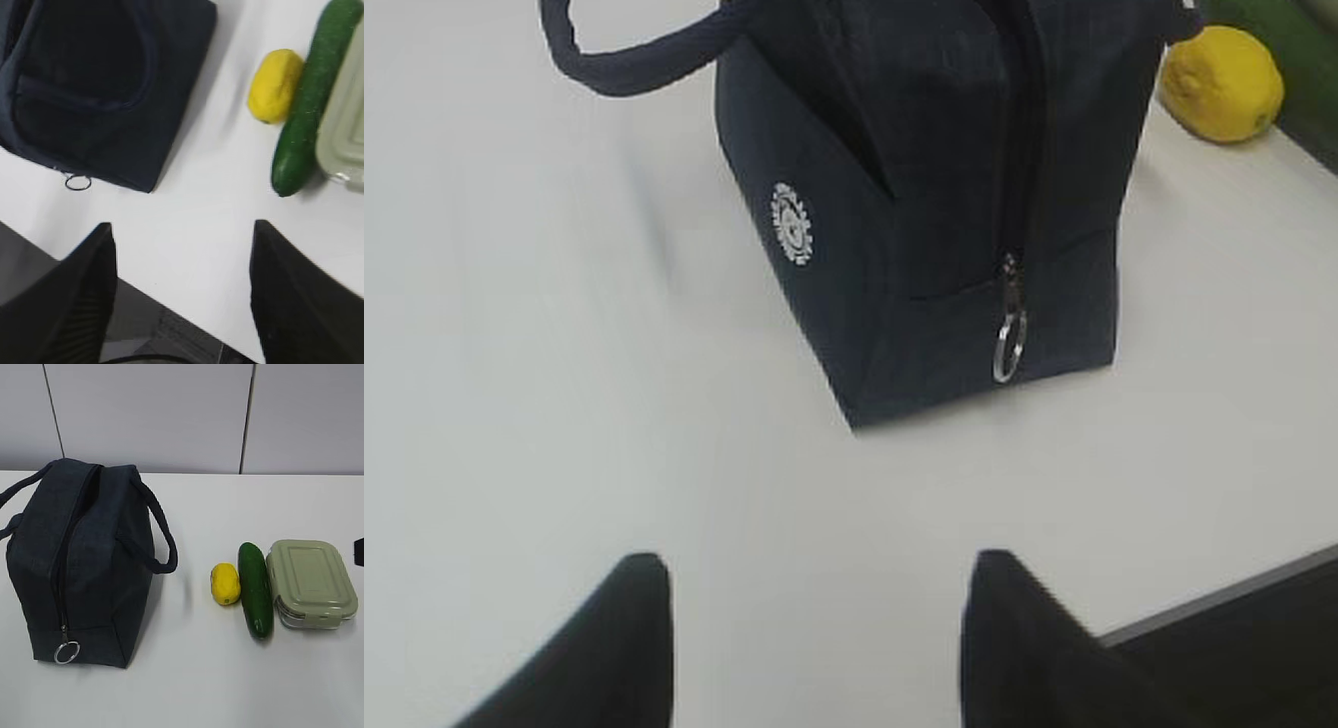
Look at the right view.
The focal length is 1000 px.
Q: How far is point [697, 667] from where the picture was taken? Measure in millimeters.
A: It's 361 millimeters away.
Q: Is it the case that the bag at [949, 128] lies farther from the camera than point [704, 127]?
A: Nope.
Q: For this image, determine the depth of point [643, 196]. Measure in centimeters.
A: I'd estimate 51.2 centimeters.
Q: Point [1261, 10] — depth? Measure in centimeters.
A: About 53.7 centimeters.
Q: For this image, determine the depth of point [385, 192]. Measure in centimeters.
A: The depth is 51.7 centimeters.
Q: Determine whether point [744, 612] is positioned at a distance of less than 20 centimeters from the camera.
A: Nope.
